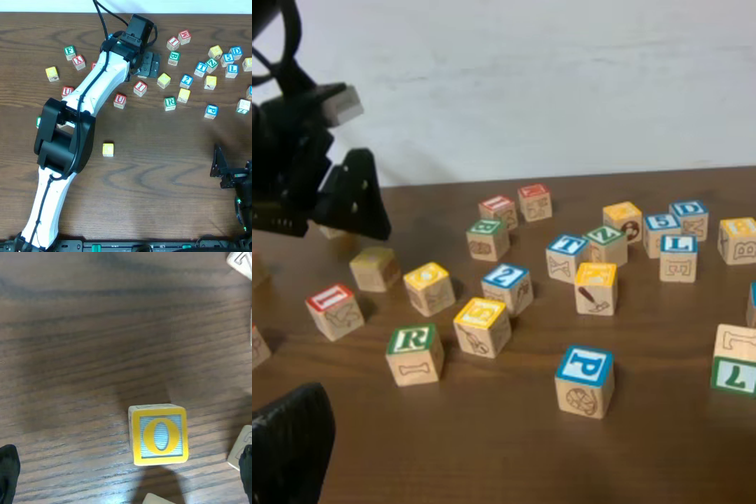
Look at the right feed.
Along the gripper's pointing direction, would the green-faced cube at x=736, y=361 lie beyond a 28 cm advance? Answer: No
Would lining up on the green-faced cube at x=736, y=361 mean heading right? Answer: Yes
